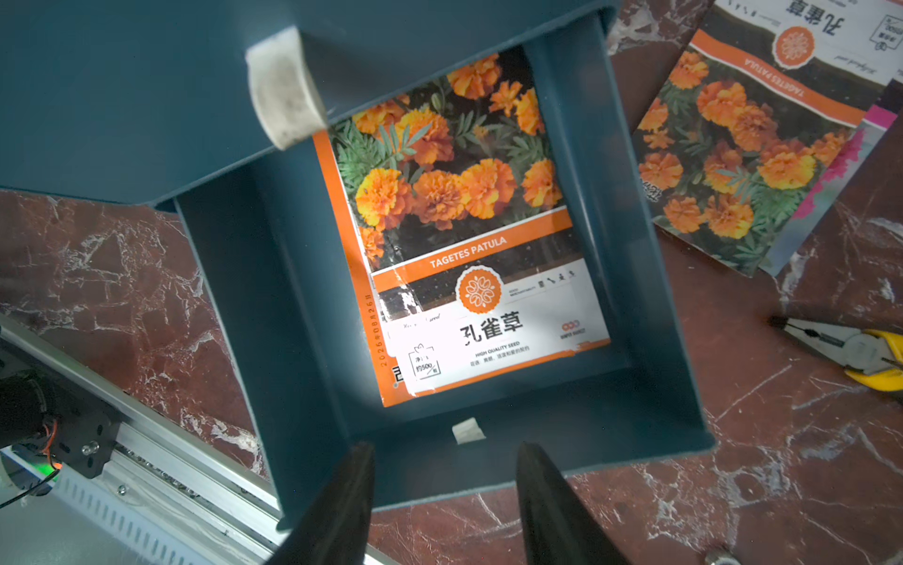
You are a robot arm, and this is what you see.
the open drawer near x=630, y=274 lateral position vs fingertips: Right 8.2 cm.
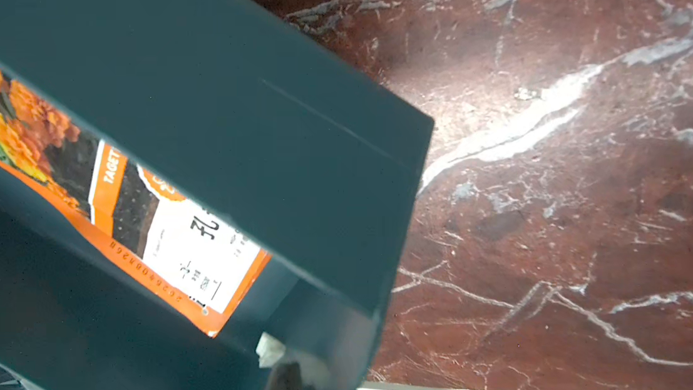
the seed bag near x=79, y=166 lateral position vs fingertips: Left 8.9 cm.
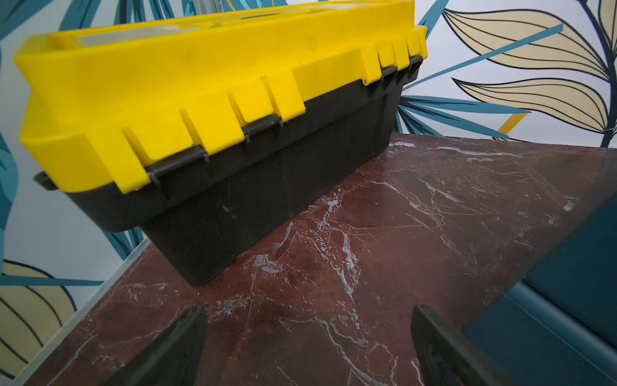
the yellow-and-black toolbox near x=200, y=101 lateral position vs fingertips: Left 5.9 cm.
